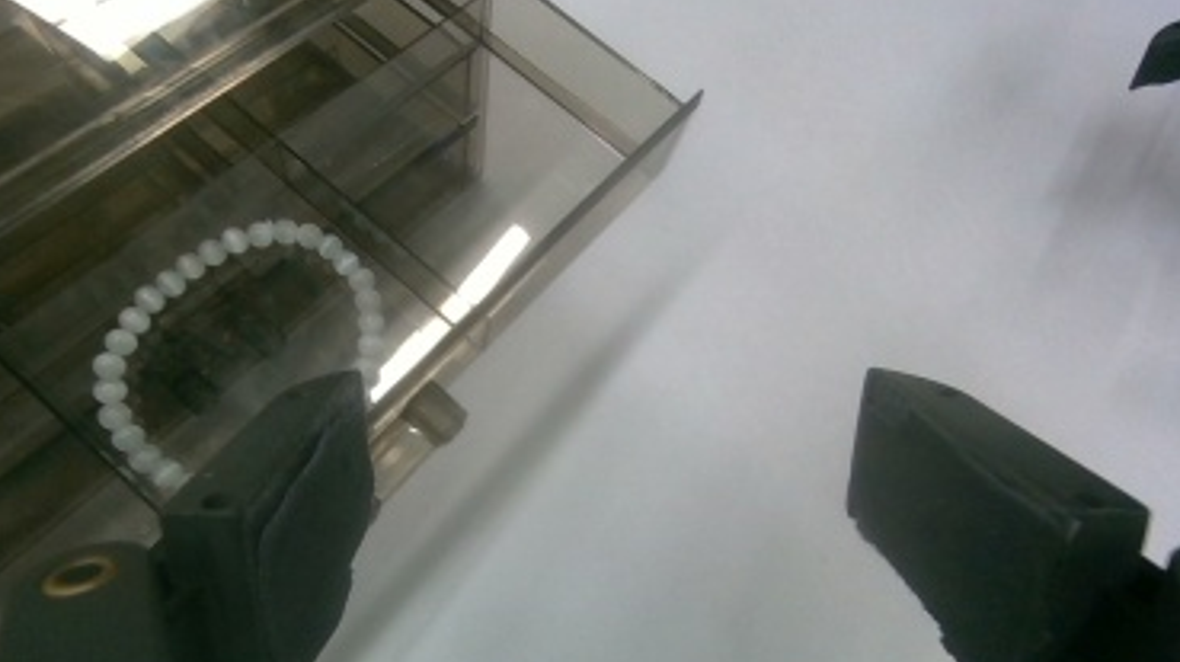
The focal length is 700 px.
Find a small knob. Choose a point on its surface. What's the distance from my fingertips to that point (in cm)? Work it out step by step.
Where the fingertips would meet: pixel (600, 417), depth ≈ 11.4 cm
Small knob: pixel (426, 417), depth ≈ 14.1 cm
Ahead = object depth - fingertip depth = 14.1 - 11.4 = 2.7 cm
Right of the fingertips ≈ -3.3 cm
Down from the fingertips ≈ 0.2 cm
Distance = √(ahead² + right² + down²) = √(2.7² + (-3.3)² + 0.2²) = 4.3 cm
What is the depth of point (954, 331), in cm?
27.4
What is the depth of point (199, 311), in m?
0.19
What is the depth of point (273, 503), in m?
0.07
